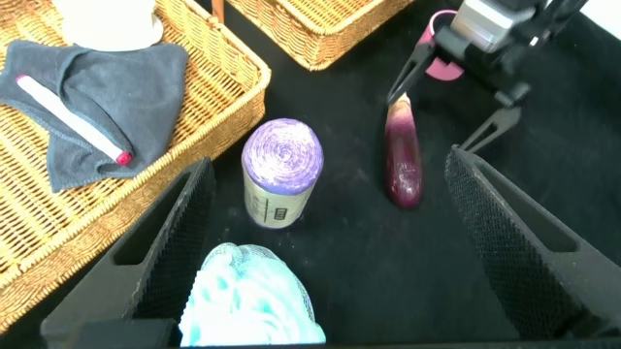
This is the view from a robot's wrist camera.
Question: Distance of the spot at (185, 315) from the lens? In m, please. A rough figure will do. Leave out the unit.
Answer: 0.21

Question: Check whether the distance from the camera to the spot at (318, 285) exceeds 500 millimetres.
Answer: no

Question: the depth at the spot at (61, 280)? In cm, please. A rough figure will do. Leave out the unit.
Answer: 27

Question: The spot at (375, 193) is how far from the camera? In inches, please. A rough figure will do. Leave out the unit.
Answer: 14

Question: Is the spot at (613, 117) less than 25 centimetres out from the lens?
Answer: no

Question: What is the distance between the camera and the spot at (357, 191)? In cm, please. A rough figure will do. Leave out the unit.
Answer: 36

